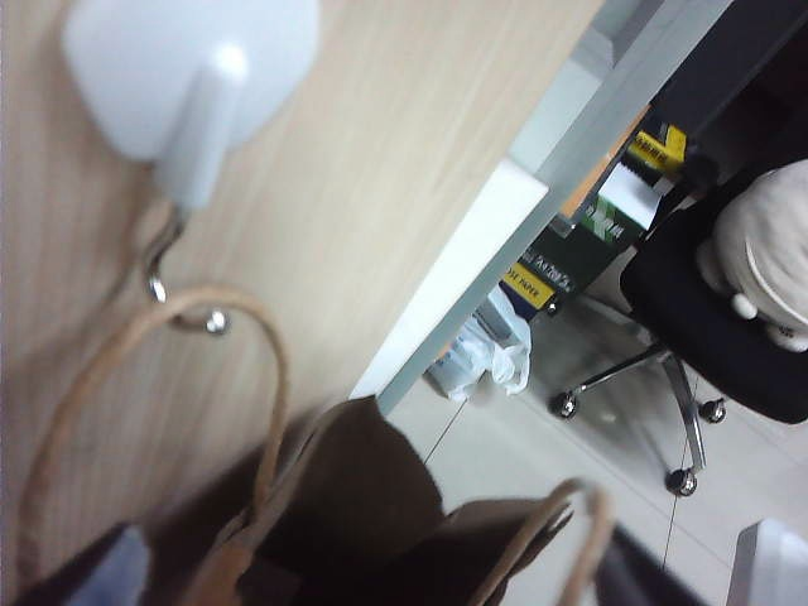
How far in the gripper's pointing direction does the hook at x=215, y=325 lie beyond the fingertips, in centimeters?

0.8 centimetres along the approach axis.

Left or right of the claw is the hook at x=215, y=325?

The answer is left.

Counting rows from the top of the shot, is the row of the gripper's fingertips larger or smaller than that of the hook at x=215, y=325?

The row number is larger for the gripper's fingertips.

